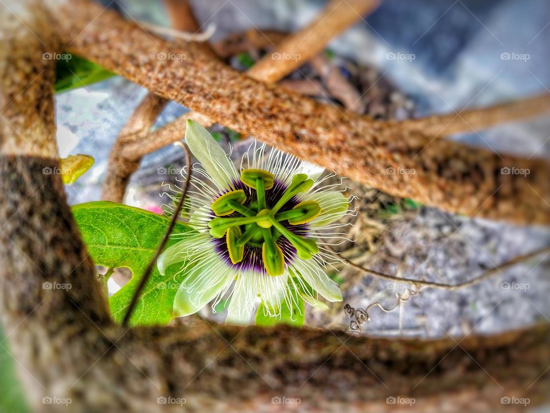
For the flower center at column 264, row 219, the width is 4 centimetres.
